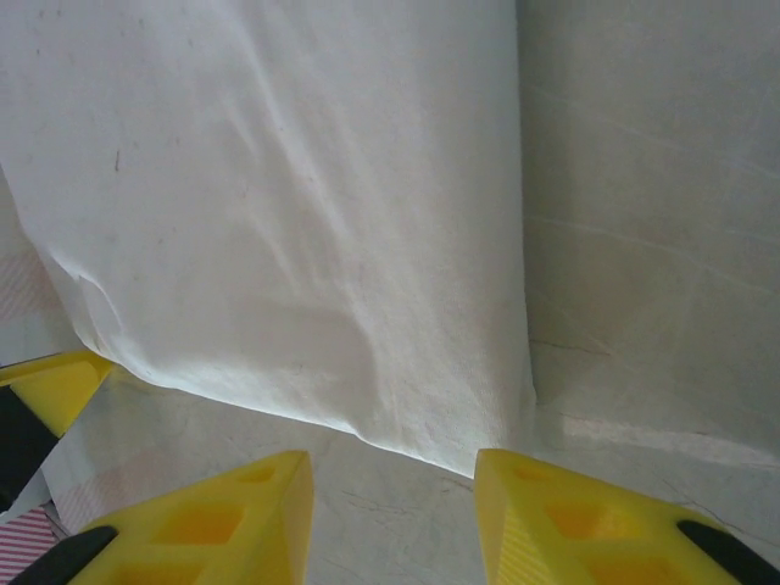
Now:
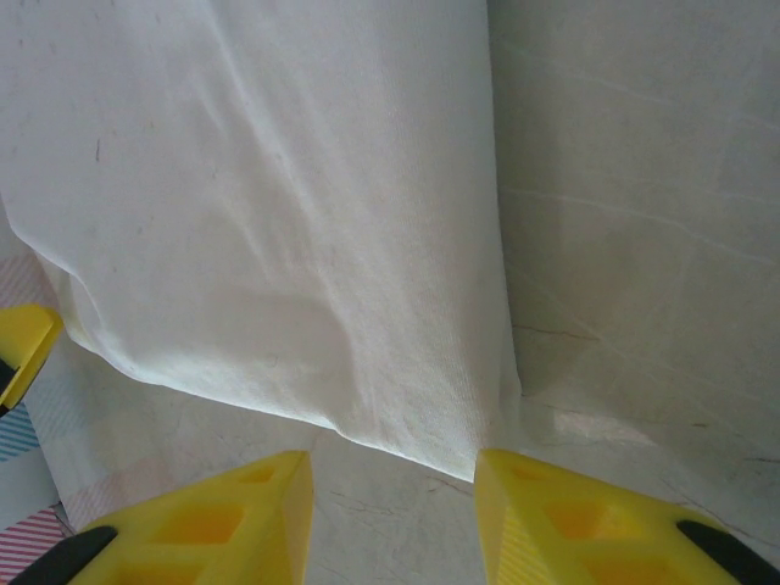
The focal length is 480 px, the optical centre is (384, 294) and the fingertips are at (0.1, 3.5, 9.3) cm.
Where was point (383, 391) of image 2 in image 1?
[406, 399]
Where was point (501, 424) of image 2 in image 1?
[519, 431]
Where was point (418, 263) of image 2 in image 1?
[448, 285]
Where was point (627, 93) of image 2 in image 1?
[641, 136]
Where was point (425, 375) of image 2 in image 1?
[450, 386]
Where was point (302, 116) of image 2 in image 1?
[338, 145]
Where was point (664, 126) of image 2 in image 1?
[675, 167]
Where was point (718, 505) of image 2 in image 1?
[716, 505]
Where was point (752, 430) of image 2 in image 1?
[748, 438]
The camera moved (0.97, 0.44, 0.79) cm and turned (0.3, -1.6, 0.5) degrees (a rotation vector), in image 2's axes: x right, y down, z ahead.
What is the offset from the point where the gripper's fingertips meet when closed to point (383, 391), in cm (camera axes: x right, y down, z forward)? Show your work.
Match in image 1: (406, 399)
Lens distortion: small
With the camera's turn undone = (406, 399) rotated by (-0.3, 1.6, -0.5) degrees = (420, 402)
Shift in x = 420 - 383 = 37 px
Pixels from centre = 420 - 384 = 36 px
Depth = (focal length * move right - pixels from centre * move ahead) / shift = (480 * 0.97 - 36 * 0.79) / 37 = (465.6 - 28.44) / 37 = 437.16 / 37 = 11.8 cm
Right of the camera = (x - centre x) * depth / focal length = (383 - 384) * 11.8 / 480 = 0.0 cm
Down from the camera = (y - centre y) * depth / focal length = (391 - 294) * 11.8 / 480 = 2.4 cm
Offset = (right, down, depth) - fingertips = (0.0, 2.4, 11.8) - (0.1, 3.5, 9.3) = (-0.1, -1.1, 2.5) cm
Between the fingers? no
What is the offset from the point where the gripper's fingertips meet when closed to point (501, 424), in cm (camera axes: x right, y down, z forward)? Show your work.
Match in image 1: (519, 431)
Lens distortion: small
With the camera's turn undone = (519, 431) rotated by (-0.3, 1.6, -0.5) degrees = (535, 434)
Shift in x = 535 - 501 = 34 px
Pixels from centre = 535 - 384 = 151 px
Depth = (focal length * move right - pixels from centre * move ahead) / shift = (480 * 0.97 - 151 * 0.79) / 34 = (465.6 - 119.29) / 34 = 346.31 / 34 = 10.2 cm
Right of the camera = (x - centre x) * depth / focal length = (501 - 384) * 10.2 / 480 = 2.5 cm
Down from the camera = (y - centre y) * depth / focal length = (424 - 294) * 10.2 / 480 = 2.8 cm
Offset = (right, down, depth) - fingertips = (2.5, 2.8, 10.2) - (0.1, 3.5, 9.3) = (2.4, -0.7, 0.9) cm
Between the fingers? maybe
